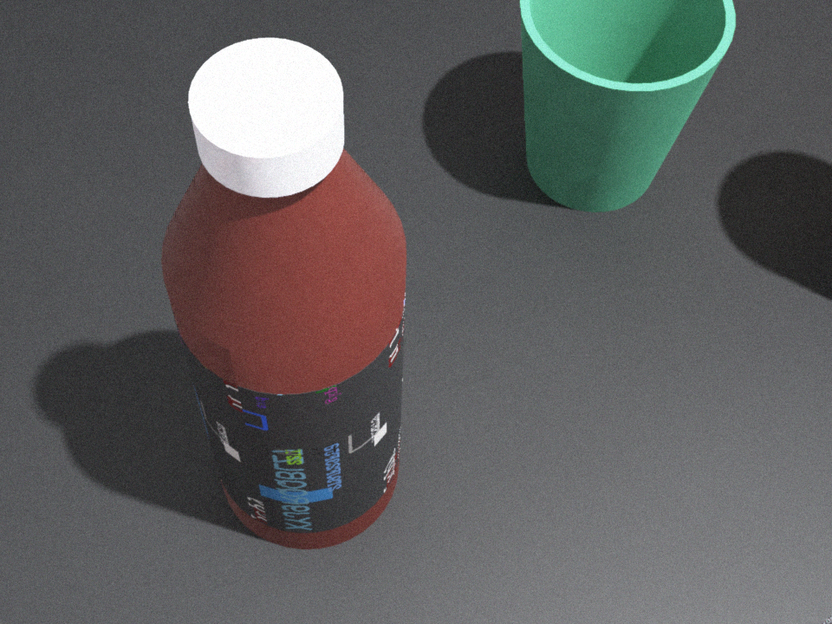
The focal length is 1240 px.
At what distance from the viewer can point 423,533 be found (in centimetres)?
38.9

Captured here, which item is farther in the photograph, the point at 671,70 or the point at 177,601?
the point at 671,70

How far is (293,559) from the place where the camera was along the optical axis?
1.259 ft

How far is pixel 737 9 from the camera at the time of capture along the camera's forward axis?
0.505 m

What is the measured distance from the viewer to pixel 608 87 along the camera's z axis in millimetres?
379

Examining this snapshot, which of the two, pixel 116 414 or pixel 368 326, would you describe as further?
pixel 116 414

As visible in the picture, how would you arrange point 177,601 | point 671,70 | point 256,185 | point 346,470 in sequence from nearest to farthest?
1. point 256,185
2. point 346,470
3. point 177,601
4. point 671,70

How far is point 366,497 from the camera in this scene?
0.367 metres

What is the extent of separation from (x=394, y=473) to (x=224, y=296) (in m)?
0.132

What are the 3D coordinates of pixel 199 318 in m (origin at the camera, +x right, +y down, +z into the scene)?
(-0.048, 0.001, 0.276)

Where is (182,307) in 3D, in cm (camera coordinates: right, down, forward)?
(-5.3, -0.1, 27.9)

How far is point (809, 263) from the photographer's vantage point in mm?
444

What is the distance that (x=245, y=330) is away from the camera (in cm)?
27.2

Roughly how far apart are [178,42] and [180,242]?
9.27 inches

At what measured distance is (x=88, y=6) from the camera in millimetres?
496

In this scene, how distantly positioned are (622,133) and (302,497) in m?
0.157

